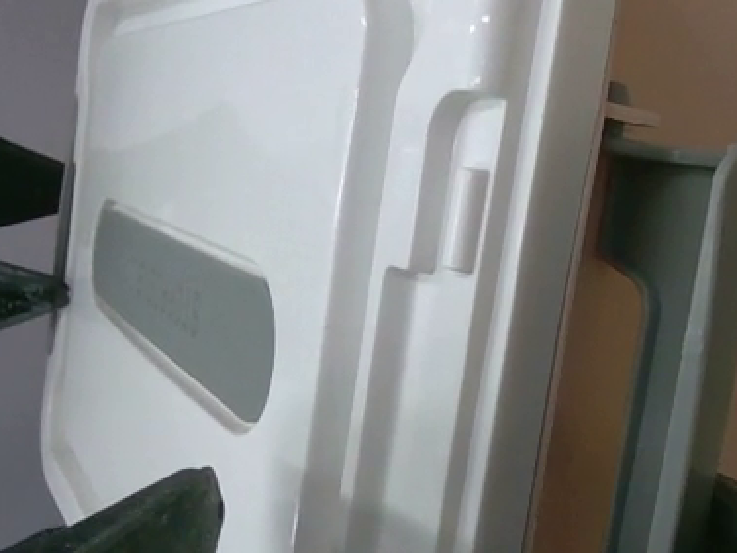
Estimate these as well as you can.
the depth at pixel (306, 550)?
150 mm
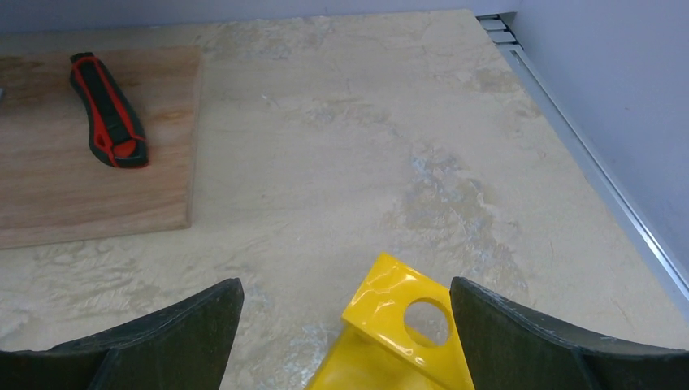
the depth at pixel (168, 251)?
263 mm
